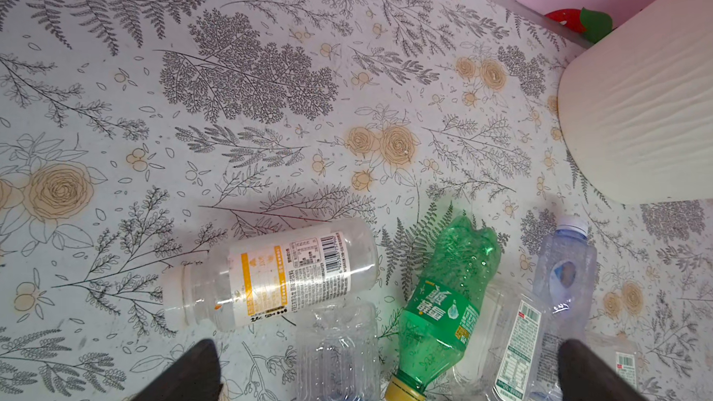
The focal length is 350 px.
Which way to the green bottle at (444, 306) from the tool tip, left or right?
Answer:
Right.
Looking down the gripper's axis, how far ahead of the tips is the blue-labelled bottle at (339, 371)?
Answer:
9.7 centimeters.
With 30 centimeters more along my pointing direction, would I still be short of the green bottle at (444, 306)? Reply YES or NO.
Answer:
NO.
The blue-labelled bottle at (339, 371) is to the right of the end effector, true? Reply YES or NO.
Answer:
NO.
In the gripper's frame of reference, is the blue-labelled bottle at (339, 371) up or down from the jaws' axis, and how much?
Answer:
14.7 centimeters down.
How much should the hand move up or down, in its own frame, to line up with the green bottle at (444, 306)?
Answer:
14.3 centimeters down.
